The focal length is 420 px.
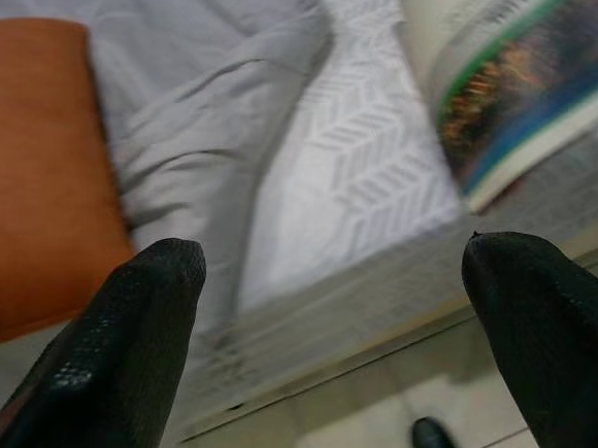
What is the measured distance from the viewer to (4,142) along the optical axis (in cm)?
32.0

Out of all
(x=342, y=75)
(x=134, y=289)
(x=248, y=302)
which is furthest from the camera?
(x=342, y=75)

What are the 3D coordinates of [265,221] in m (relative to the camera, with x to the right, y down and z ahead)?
(-0.032, -0.002, 0.402)

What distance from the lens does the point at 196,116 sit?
390mm

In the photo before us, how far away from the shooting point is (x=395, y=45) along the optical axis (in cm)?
48.0

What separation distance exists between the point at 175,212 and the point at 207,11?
0.330 meters

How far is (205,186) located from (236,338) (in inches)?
5.96

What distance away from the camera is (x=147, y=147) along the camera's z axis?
1.288ft

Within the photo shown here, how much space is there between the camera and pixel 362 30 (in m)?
0.506

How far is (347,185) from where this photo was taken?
1.333 ft

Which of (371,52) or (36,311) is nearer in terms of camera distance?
(36,311)

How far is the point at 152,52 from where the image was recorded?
1.677 feet

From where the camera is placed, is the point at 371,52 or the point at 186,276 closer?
the point at 186,276

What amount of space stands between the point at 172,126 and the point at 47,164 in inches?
4.63

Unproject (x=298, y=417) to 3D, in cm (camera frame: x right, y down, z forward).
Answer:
(0.0, 35.8, 77.4)

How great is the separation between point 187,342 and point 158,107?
15.36 inches

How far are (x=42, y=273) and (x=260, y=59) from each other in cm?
27.5

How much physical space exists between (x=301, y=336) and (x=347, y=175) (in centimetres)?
18.0

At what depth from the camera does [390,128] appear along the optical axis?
0.426 m

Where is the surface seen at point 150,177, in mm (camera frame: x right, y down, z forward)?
(-129, -40, 363)

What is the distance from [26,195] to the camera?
28.9 cm

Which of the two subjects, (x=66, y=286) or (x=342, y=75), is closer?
(x=66, y=286)

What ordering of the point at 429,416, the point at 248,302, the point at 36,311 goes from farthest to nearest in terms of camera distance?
the point at 429,416 > the point at 248,302 > the point at 36,311
